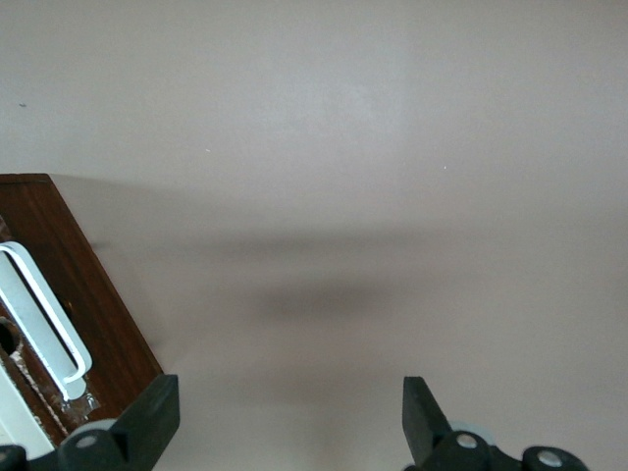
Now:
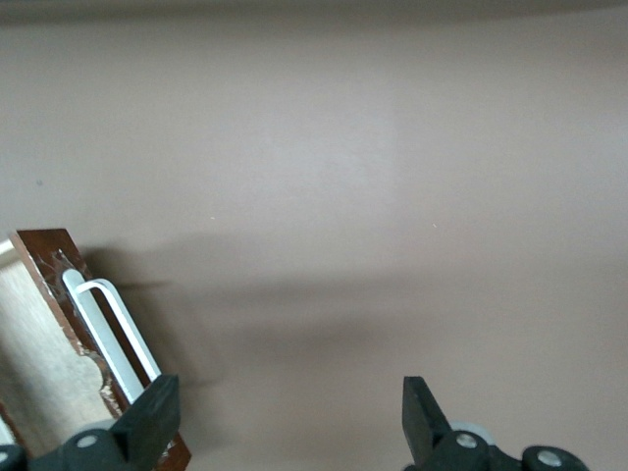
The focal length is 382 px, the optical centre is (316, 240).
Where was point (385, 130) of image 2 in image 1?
[398, 57]
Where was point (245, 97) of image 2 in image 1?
[244, 13]
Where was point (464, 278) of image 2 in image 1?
[472, 225]
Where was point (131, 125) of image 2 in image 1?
[118, 42]
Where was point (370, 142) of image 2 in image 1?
[381, 71]
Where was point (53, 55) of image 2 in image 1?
out of view
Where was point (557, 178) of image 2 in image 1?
[586, 119]
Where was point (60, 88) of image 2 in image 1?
out of view
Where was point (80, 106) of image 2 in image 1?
[60, 16]
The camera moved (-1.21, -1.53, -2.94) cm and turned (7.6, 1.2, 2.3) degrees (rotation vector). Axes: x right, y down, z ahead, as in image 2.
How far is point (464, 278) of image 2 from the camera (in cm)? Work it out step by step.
Same point in image 1: (472, 225)
Lens distortion: small
Corrected for the turn = (472, 225) rotated by (-7.6, -1.2, -2.3) degrees = (463, 270)
Shift in y = 270 - 278 = -8 px, too small to triangulate
Depth by eye ~ 59.6 cm
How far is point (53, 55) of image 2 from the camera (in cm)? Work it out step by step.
Same point in image 1: out of view, so can't triangulate
Depth by eye ~ 55.6 cm
